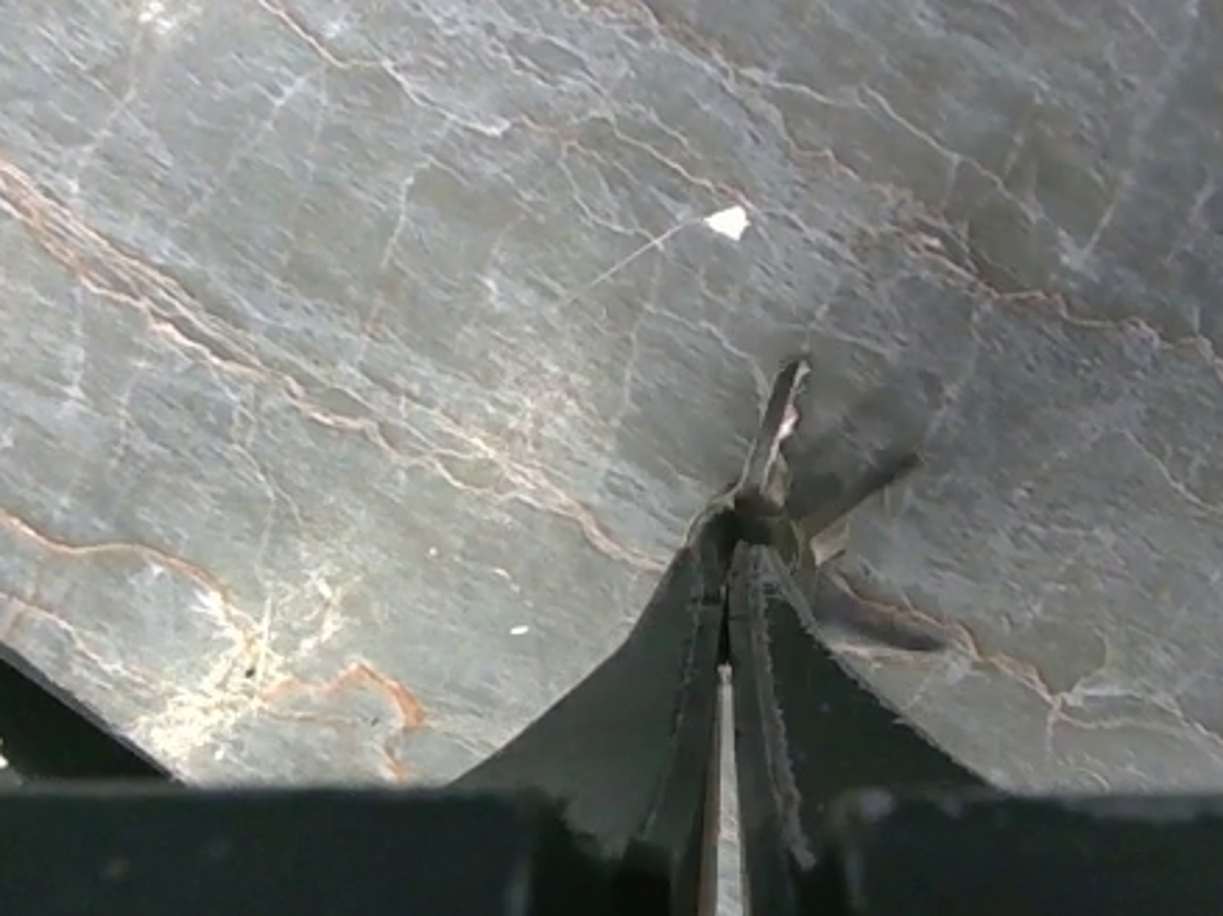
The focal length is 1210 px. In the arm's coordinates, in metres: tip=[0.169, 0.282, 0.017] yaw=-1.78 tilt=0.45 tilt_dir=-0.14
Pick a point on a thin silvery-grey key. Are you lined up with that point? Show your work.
Thin silvery-grey key: pixel (777, 428)
Going straight down, the gripper lands at: (734, 527)
Offset right in the picture ≈ 0.006 m
Offset up in the picture ≈ 0.015 m
Picture right, in the arm's axes = (cos(yaw), sin(yaw)) = (cos(-1.78), sin(-1.78)) = (-0.208, -0.978)
Picture up, in the arm's axes = (-sin(yaw), cos(yaw)) = (0.978, -0.208)
Move = offset right · picture right + offset up · picture up = 0.006 · (-0.208, -0.978) + 0.015 · (0.978, -0.208) = (0.013, -0.009) m
New position = tip + move = (0.169, 0.282) + (0.013, -0.009) = (0.182, 0.273) m
Length of the move = √(0.013² + (-0.009)²) = 0.016 m
Lined up (within 0.02 m)? 0.016 < 0.02, so yes
